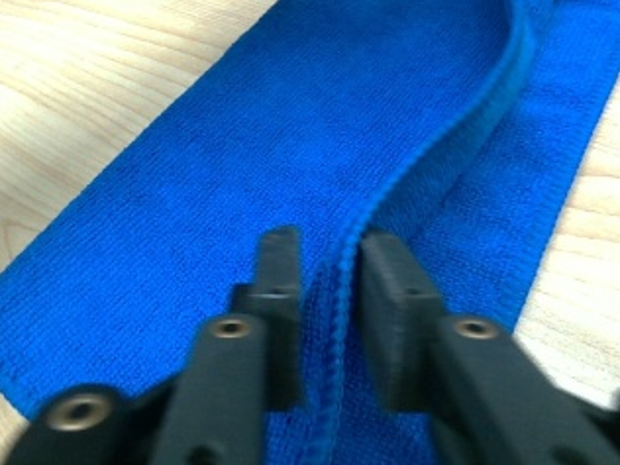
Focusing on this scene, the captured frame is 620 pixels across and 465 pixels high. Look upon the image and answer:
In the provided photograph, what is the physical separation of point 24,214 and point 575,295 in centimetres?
21.0

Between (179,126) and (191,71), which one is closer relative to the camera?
(179,126)

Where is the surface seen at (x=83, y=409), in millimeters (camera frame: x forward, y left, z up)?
(56, 30, -24)

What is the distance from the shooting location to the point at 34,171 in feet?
0.644

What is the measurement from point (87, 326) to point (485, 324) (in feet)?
0.350

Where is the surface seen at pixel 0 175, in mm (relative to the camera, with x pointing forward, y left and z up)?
(200, 151, 28)

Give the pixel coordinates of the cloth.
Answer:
(267, 124)

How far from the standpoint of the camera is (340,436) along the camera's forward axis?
0.293 ft

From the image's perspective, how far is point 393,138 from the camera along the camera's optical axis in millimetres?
154

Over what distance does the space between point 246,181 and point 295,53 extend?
0.241 feet

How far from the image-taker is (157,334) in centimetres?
11.5

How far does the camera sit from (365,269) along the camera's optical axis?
0.090 meters

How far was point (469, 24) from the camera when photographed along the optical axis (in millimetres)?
183

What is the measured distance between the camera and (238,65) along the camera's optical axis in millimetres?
194

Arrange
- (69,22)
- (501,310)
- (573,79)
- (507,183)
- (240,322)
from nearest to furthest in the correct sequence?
(240,322) < (501,310) < (507,183) < (573,79) < (69,22)

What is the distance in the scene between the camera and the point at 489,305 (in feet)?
0.324

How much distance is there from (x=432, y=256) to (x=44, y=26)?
305mm

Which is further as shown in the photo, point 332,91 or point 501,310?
point 332,91
